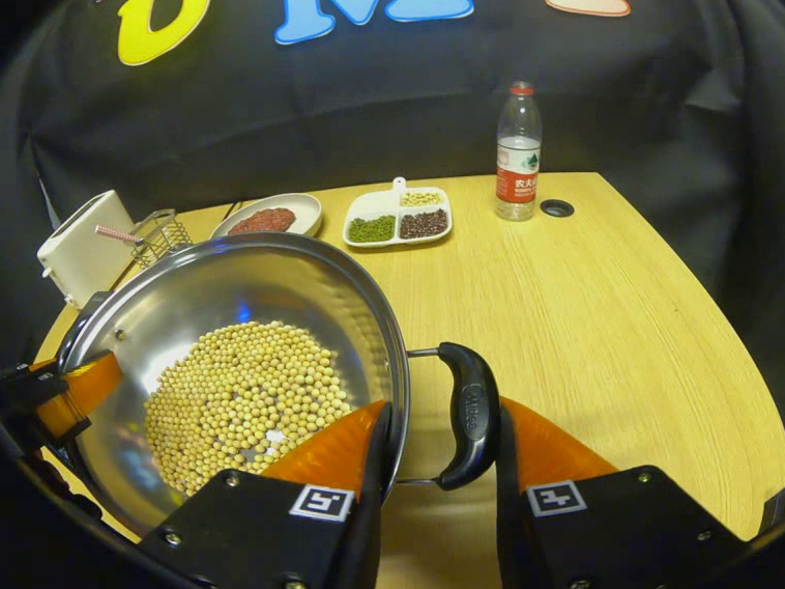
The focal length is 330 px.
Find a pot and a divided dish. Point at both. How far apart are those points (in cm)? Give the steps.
Pot: at (223, 300), depth ≈ 22.8 cm
Divided dish: at (397, 217), depth ≈ 49.2 cm
Gap in the image plane ≈ 16.3 cm
Depth gap = 49.2 − 22.8 = 26.4 cm
Distance = √(gap in the image plane² + depth gap²) = √(16.3² + 26.4²) = 31.0 cm
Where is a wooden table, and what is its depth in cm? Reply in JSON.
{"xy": [616, 320], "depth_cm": 30.8}
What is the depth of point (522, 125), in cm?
38.9
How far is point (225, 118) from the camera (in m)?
0.502
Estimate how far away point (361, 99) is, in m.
0.511
